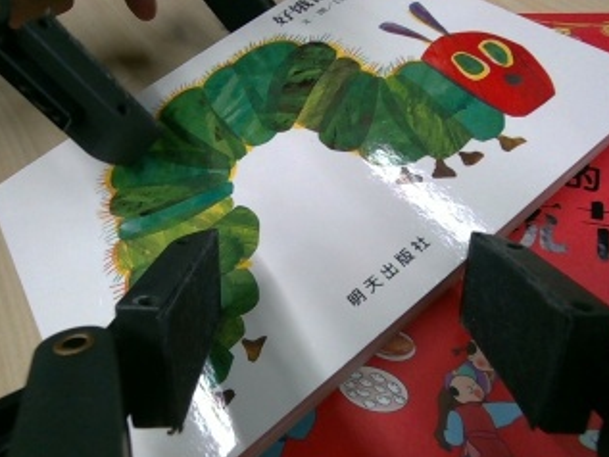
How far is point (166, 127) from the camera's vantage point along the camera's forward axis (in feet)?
0.469

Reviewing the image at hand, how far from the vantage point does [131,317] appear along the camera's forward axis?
6.1cm

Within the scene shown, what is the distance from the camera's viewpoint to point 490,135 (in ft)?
0.352

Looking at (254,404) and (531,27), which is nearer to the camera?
(254,404)

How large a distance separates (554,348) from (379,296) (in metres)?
0.036

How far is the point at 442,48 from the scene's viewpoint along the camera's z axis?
0.441 ft

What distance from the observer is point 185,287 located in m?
0.069

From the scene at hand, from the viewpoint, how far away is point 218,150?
5.11 inches

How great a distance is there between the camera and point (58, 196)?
134 millimetres

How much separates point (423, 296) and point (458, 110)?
0.056m

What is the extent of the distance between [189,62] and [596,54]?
0.447ft

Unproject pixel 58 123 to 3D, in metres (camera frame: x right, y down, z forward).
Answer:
(-0.066, -0.028, 0.112)

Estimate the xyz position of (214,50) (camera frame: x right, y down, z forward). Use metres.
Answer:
(-0.036, -0.070, 0.164)

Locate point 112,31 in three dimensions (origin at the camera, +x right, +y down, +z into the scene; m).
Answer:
(-0.108, -0.111, 0.232)

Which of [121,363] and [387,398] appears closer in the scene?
[121,363]

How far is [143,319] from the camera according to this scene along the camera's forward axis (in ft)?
0.198

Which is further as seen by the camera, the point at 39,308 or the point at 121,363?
the point at 39,308

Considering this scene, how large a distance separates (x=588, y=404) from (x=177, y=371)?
6.3 cm

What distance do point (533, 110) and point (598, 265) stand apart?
0.142 feet

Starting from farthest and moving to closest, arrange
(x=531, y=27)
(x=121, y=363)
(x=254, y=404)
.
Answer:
(x=531, y=27), (x=254, y=404), (x=121, y=363)

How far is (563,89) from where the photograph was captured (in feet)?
0.365

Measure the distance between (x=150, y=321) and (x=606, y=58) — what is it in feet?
0.439

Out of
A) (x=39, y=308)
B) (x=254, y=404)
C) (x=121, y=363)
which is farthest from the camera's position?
(x=39, y=308)
